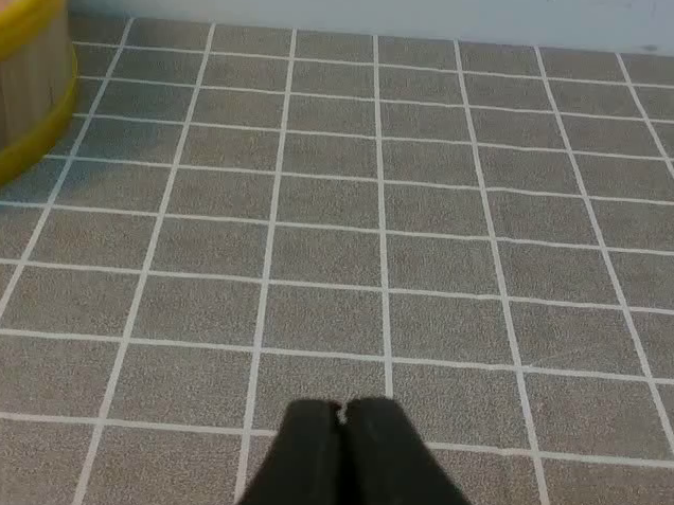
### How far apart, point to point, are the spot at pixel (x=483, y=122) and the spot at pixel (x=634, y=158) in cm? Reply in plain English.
About 7.1 centimetres apart.

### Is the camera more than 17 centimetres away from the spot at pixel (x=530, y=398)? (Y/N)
Y

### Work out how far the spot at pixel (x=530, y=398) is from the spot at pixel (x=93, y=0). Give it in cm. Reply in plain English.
roughly 34.3 centimetres

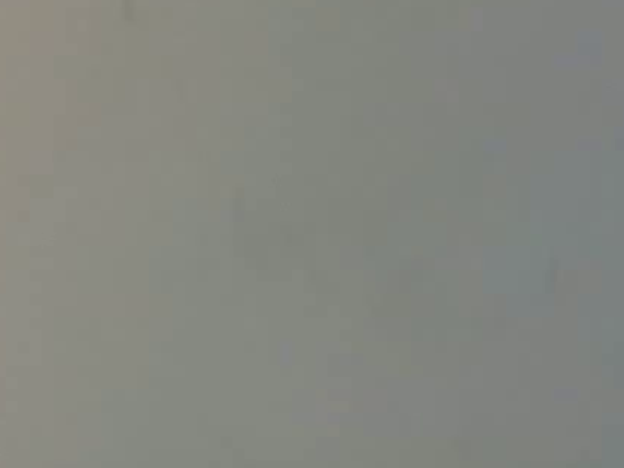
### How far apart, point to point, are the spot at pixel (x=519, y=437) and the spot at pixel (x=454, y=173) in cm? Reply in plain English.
About 12.2 centimetres apart.

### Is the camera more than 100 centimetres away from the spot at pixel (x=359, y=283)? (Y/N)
N

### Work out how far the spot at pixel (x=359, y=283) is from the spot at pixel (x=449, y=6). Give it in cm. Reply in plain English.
roughly 11.9 centimetres

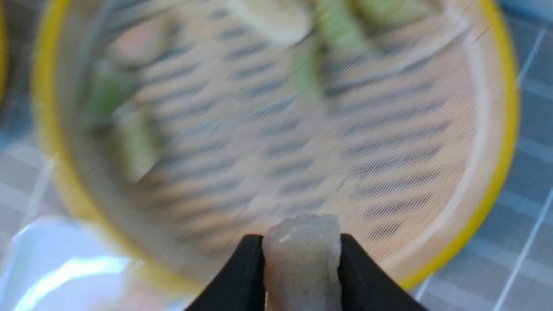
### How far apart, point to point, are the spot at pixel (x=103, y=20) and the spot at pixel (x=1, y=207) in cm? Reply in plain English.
About 16.0 centimetres apart.

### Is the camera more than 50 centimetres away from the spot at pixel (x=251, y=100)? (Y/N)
N

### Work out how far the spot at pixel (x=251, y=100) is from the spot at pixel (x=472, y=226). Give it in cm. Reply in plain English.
roughly 15.7 centimetres

